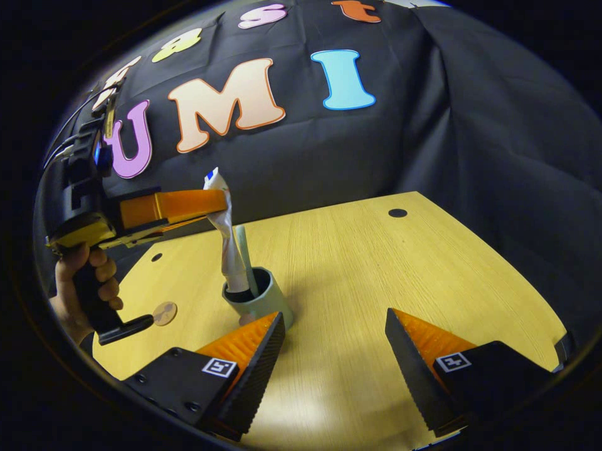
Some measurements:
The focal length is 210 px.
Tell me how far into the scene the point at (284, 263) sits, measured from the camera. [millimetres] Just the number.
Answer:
440
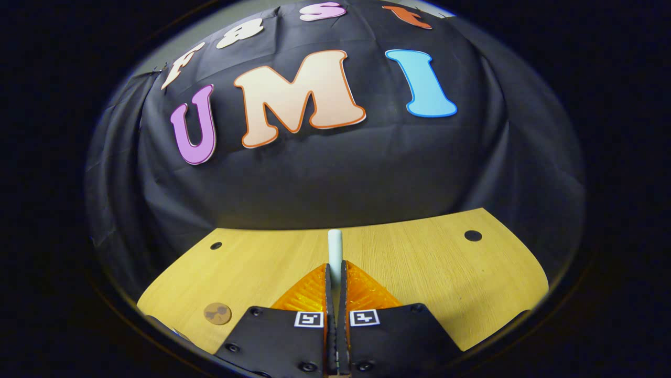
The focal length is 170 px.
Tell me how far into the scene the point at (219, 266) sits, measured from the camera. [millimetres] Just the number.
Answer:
370
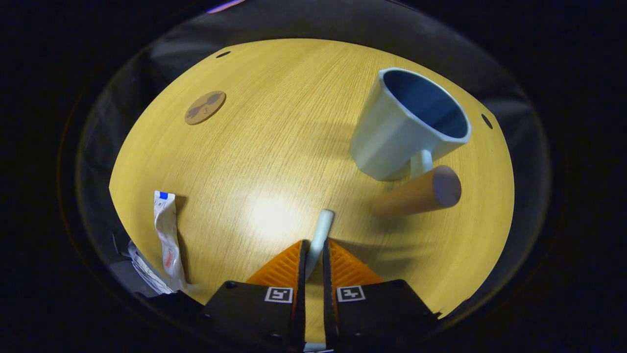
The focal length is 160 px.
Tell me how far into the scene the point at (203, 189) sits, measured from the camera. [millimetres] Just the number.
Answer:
153
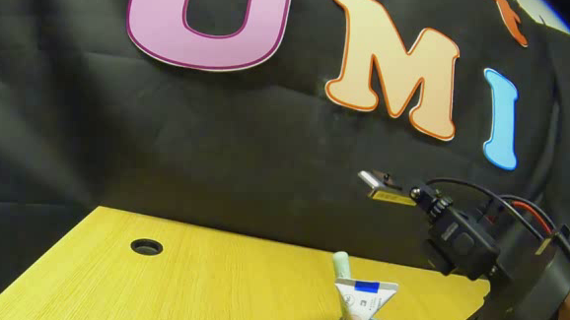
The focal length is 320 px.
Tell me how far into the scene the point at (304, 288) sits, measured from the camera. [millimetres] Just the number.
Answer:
498
